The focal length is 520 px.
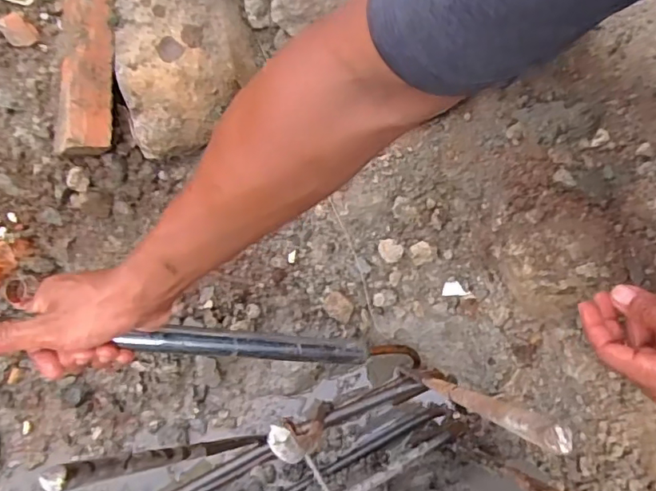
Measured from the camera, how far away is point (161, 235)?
1.222ft

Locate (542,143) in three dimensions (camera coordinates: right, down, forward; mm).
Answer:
(228, -109, 553)

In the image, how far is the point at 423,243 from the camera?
0.593 meters

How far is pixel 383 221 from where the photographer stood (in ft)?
1.967

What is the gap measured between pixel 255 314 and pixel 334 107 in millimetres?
367

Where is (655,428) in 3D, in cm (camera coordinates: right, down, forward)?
(30.7, 17.1, 50.2)

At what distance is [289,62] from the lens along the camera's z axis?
0.299 metres

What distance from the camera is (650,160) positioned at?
0.527m

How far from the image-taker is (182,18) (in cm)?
54.5

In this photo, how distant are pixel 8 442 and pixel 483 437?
1.835 feet

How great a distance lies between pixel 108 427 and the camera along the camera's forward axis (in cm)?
63.5

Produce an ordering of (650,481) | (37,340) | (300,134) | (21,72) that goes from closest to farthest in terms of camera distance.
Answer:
(300,134), (37,340), (650,481), (21,72)

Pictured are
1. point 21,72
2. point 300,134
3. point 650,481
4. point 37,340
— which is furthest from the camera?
point 21,72

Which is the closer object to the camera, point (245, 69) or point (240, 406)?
point (245, 69)

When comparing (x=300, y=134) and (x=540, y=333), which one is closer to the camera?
(x=300, y=134)

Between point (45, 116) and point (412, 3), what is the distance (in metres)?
0.494

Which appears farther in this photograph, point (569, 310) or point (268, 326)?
point (268, 326)

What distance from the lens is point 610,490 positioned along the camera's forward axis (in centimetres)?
51.5

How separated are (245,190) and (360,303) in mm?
321

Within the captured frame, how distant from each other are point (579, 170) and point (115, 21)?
1.666 feet

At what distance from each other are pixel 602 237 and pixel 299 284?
0.324 metres

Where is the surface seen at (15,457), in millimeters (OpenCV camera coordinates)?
(-374, 253, 642)

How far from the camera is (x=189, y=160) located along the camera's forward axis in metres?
0.619
